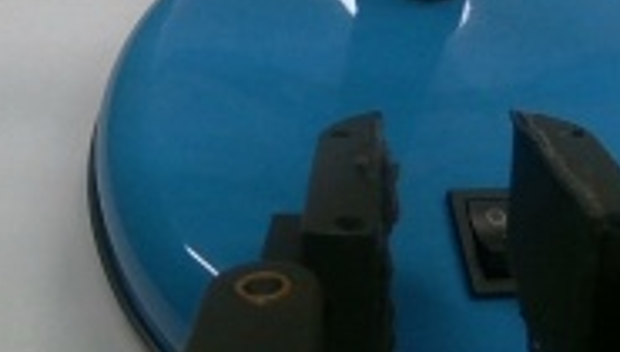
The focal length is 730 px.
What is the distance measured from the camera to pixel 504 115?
140mm

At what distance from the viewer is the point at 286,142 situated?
0.435 ft

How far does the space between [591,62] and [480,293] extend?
0.215ft

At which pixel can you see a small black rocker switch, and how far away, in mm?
(484, 243), 117 mm

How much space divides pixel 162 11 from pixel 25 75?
39mm

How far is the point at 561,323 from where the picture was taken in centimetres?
8.0

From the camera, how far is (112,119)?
0.448ft

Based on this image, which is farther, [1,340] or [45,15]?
[45,15]

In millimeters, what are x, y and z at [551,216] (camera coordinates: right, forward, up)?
(29, 84, -5)

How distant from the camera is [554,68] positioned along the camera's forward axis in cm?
14.9

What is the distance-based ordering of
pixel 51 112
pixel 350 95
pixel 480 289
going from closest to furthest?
pixel 480 289 < pixel 350 95 < pixel 51 112

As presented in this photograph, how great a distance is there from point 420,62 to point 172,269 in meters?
0.065

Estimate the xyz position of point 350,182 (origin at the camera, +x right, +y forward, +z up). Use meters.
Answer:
(0.005, 0.084, -0.001)

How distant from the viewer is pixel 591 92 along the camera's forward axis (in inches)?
5.75

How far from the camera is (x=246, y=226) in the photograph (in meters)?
0.122

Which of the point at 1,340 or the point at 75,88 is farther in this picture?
the point at 75,88

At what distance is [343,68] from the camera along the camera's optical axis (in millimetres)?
144

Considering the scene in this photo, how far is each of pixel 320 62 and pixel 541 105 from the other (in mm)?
45
